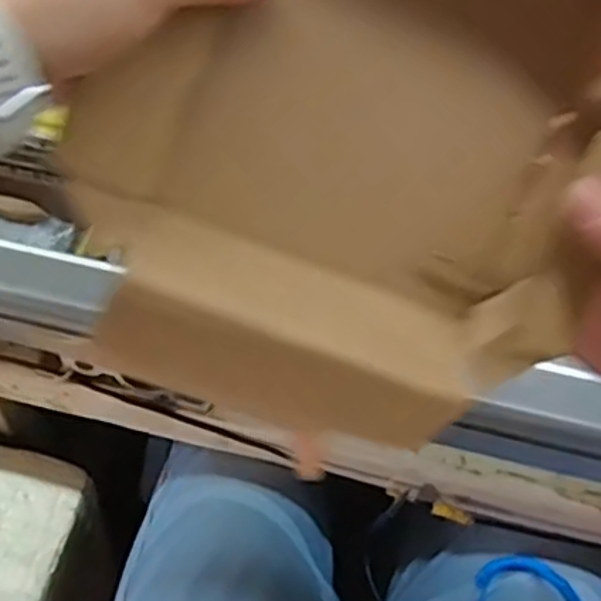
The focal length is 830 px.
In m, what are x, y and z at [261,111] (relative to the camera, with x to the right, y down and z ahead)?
(-0.015, -0.072, 0.320)

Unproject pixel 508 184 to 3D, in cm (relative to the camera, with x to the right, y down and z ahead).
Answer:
(8.3, -4.6, 34.5)

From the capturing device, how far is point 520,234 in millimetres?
350

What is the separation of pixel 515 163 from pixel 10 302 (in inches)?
13.62

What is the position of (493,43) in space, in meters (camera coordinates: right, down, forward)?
(0.073, -0.098, 0.328)

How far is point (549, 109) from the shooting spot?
340 mm

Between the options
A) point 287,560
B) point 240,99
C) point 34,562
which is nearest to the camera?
point 240,99

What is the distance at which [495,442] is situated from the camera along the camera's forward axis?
531 millimetres

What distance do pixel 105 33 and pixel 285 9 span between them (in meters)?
0.08

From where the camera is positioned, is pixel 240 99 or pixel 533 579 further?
pixel 533 579

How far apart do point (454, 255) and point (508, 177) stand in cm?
3.7

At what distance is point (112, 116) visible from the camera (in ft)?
0.93

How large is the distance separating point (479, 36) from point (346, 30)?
0.05 m

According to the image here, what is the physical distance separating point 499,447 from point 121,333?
0.30 metres

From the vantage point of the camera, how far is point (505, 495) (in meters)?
0.60

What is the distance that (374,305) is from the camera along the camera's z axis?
0.34 metres

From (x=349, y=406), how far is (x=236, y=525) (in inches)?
10.61

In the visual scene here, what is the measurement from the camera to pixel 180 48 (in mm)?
290

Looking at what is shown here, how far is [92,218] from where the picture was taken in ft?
0.95

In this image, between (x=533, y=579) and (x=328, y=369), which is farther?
(x=533, y=579)

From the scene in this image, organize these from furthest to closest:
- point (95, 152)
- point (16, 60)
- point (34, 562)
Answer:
point (34, 562) → point (95, 152) → point (16, 60)

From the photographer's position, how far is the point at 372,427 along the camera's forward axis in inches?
13.83
